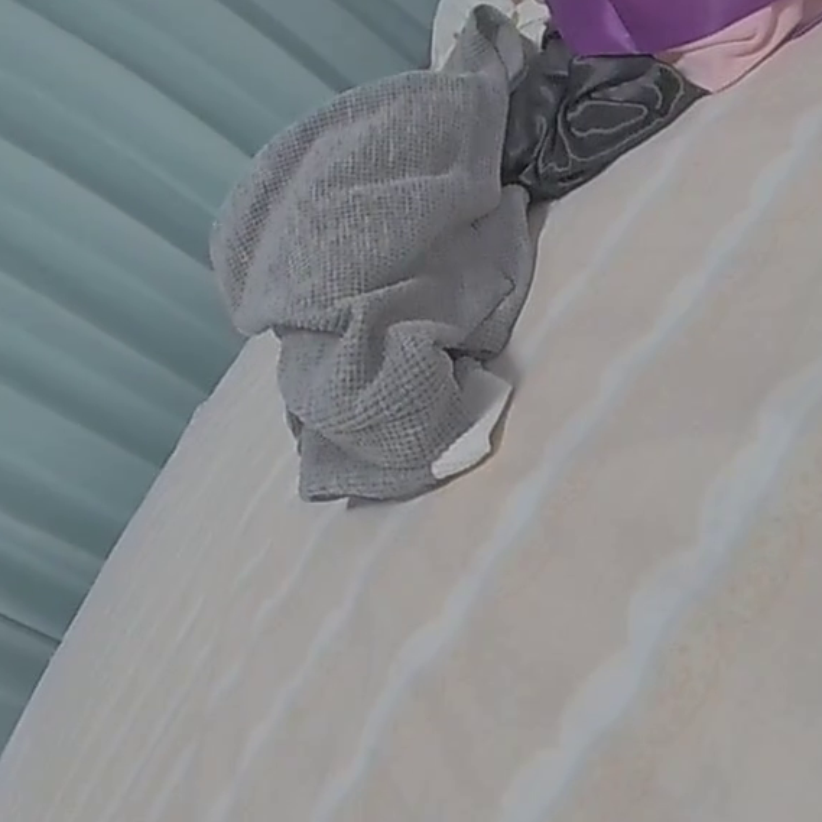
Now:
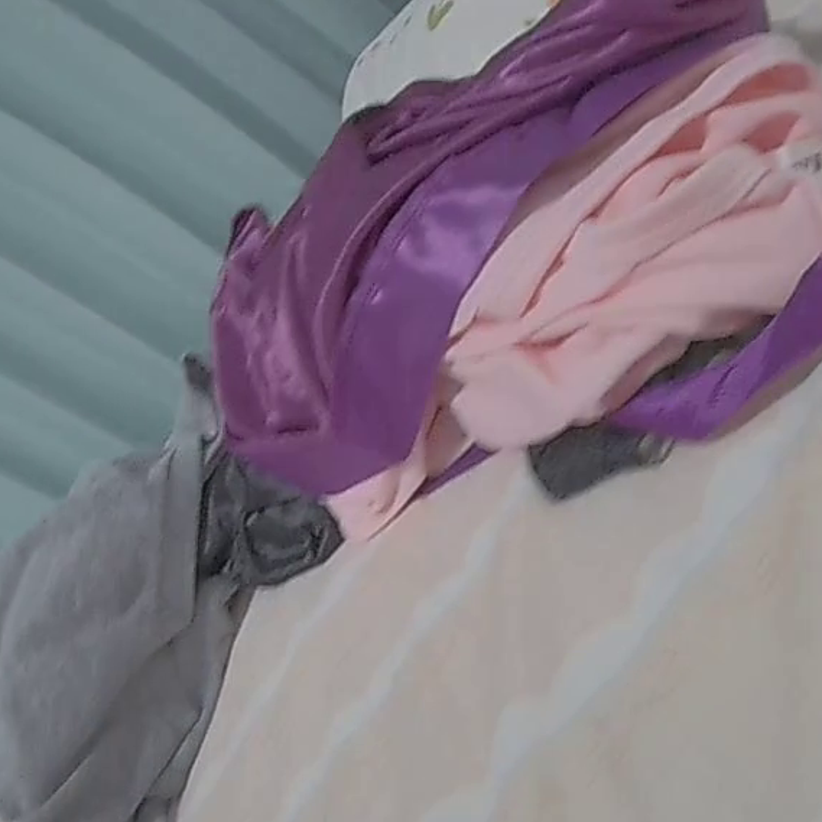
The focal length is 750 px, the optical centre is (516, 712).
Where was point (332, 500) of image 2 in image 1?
[694, 51]
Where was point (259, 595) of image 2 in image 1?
[568, 194]
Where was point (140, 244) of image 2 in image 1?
[201, 175]
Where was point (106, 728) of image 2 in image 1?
[428, 261]
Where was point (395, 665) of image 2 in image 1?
out of view
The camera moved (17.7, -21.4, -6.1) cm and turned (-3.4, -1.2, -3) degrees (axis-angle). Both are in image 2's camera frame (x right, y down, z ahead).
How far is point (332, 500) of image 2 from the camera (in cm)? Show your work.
Same point in image 1: (694, 51)
Lens distortion: too large to triangulate
Depth ≈ 30.1 cm
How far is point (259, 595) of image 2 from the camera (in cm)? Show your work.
Same point in image 1: (568, 194)
Lens distortion: too large to triangulate
Depth ≈ 37.7 cm
